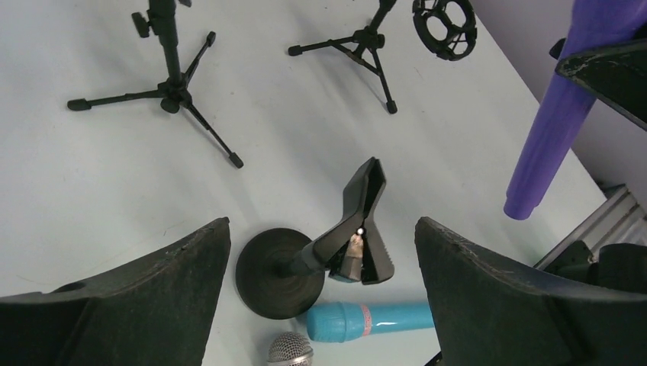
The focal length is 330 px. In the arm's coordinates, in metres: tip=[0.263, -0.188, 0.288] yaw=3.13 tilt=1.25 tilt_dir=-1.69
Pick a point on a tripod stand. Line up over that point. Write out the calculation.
Tripod stand: at (172, 91)
Going straight down, the gripper lands at: (260, 277)
Offset right in the picture ≈ -0.126 m
Offset up in the picture ≈ 0.218 m
Picture right, in the arm's axes = (cos(yaw), sin(yaw)) = (cos(3.13), sin(3.13)) = (-1.000, 0.012)
Picture up, in the arm's axes = (-sin(yaw), cos(yaw)) = (-0.012, -1.000)
Move = offset right · picture right + offset up · picture up = -0.126 · (-1.000, 0.012) + 0.218 · (-0.012, -1.000) = (0.123, -0.220) m
Goal = tip + move = (0.263, -0.188) + (0.123, -0.220) = (0.386, -0.408) m
Length of the move = √(0.123² + (-0.220)²) = 0.252 m
Already lined up (within 0.02 m)? 0.252 ≥ 0.02, so no
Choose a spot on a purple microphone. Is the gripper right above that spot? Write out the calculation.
Purple microphone: at (607, 20)
Going straight down, the gripper lands at: (260, 277)
Offset right in the picture ≈ 0.175 m
Offset up in the picture ≈ 0.133 m
Picture right, in the arm's axes = (cos(yaw), sin(yaw)) = (cos(3.13), sin(3.13)) = (-1.000, 0.012)
Picture up, in the arm's axes = (-sin(yaw), cos(yaw)) = (-0.012, -1.000)
Move = offset right · picture right + offset up · picture up = 0.175 · (-1.000, 0.012) + 0.133 · (-0.012, -1.000) = (-0.177, -0.131) m
Goal = tip + move = (0.263, -0.188) + (-0.177, -0.131) = (0.086, -0.319) m
Length of the move = √((-0.177)² + (-0.131)²) = 0.220 m
Lined up (within 0.02 m)? 0.220 ≥ 0.02, so no
